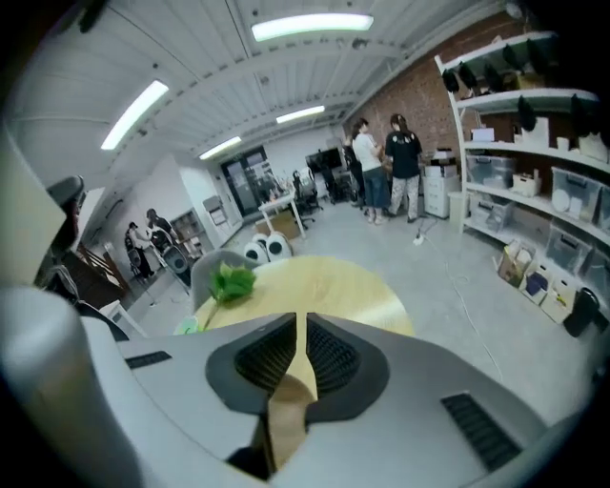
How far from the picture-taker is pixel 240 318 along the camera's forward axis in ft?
1.123

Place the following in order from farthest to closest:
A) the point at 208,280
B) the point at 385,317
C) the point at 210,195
the point at 210,195 → the point at 208,280 → the point at 385,317

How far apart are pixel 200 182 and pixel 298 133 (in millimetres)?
3691

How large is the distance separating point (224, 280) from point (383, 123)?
13.941 feet

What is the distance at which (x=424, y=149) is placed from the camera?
1910 mm

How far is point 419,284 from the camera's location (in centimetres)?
104.3

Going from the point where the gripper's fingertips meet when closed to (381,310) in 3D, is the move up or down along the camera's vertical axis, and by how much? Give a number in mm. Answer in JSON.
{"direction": "down", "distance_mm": 83}

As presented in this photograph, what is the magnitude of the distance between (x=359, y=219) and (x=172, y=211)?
4572 mm

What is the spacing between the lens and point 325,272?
1.381 ft

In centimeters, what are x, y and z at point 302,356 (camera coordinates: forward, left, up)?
(21.9, 0.0, -20.7)

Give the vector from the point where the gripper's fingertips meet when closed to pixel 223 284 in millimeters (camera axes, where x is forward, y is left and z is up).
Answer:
(298, 239, -78)

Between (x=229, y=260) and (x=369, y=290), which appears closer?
(x=369, y=290)

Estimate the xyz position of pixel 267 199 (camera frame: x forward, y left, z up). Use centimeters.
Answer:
(283.9, 72.8, 87.2)

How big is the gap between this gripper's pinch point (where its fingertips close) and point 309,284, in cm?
29.7

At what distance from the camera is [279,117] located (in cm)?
280.7

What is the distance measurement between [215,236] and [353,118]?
218.17 inches

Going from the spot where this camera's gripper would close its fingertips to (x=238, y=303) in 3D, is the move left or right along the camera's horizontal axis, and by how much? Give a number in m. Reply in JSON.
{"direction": "left", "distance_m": 0.189}

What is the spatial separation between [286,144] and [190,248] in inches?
182.07

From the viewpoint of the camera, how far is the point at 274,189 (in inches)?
128.91

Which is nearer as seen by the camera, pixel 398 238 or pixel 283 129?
pixel 398 238

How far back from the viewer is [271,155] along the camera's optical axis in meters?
4.741

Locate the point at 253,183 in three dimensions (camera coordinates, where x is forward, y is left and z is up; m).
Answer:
(5.145, 1.912, 2.258)

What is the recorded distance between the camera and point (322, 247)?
85.54 inches

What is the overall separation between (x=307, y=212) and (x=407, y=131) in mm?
3177

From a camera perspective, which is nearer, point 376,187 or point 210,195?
point 376,187

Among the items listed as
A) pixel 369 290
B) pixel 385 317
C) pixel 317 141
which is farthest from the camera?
pixel 317 141

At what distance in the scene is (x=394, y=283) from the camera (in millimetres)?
1177
